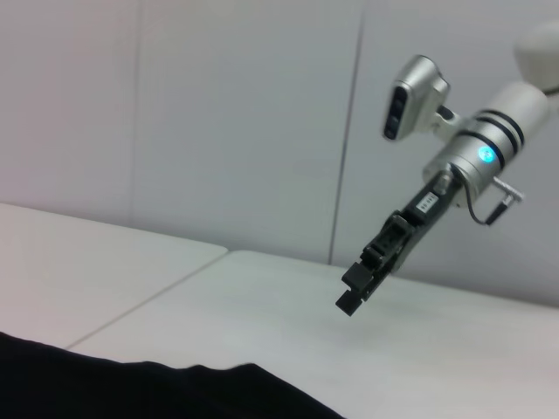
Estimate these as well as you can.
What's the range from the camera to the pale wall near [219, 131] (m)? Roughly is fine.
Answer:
About 0.92 m.
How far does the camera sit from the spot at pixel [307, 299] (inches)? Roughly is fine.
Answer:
About 28 in.
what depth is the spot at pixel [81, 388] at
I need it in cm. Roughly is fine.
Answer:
About 45 cm.
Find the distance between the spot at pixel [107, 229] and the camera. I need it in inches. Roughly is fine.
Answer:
About 38 in.
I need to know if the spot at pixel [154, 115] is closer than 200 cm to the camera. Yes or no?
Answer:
Yes.
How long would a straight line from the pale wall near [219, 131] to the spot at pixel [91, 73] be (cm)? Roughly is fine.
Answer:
About 26 cm.
